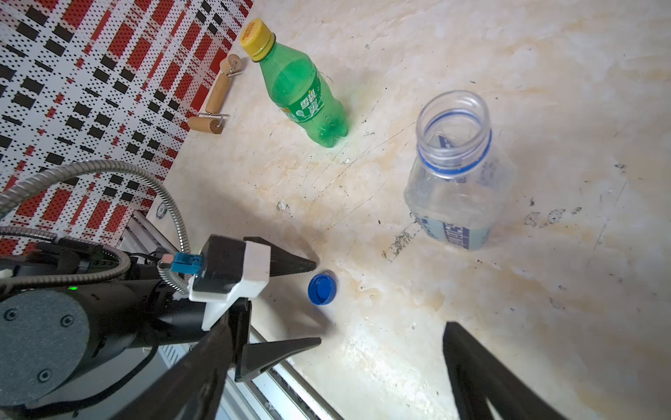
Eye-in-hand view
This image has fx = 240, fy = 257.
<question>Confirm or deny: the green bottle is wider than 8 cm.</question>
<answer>No.</answer>
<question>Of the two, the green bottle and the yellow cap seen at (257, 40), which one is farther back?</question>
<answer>The green bottle.</answer>
